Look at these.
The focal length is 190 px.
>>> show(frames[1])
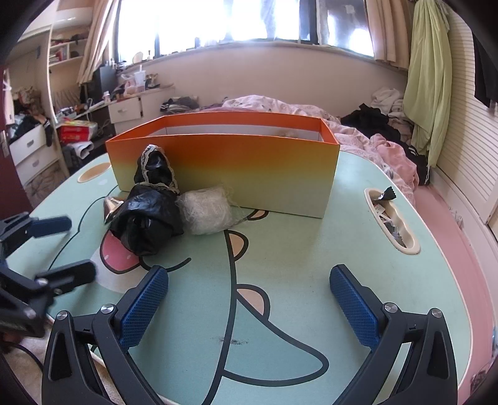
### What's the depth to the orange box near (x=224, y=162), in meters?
The orange box near (x=224, y=162) sits about 0.146 m away.

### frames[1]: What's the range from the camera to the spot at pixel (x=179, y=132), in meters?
I'd say 0.267 m.

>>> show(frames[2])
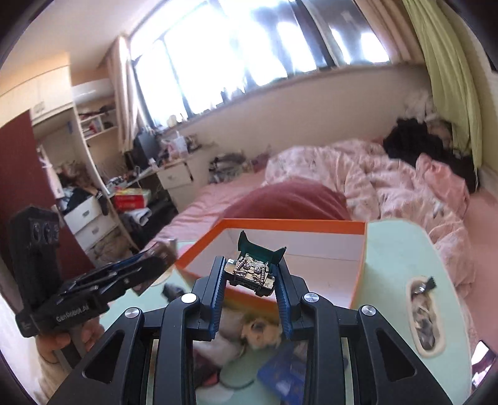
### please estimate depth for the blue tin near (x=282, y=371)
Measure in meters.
0.125 m, roughly.

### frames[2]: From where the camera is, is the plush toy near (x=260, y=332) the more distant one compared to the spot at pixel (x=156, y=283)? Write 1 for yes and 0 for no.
0

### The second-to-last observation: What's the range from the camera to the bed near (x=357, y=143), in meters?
I'd say 0.525 m.

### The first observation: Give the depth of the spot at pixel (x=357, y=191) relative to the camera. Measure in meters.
The depth is 0.201 m.

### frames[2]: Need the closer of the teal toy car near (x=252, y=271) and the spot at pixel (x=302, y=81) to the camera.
The nearer one is the teal toy car near (x=252, y=271).

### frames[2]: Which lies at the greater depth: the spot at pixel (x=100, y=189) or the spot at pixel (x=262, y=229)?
I think the spot at pixel (x=100, y=189).

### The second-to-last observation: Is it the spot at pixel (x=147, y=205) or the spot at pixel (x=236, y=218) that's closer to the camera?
The spot at pixel (x=147, y=205) is closer.

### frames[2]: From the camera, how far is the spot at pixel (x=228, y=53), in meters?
That's 1.193 m.

